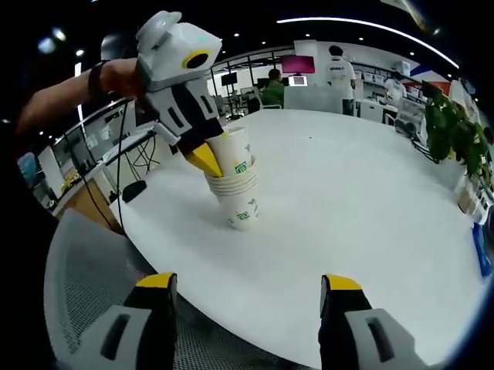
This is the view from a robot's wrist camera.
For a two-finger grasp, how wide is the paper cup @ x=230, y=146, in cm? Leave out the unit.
4.3
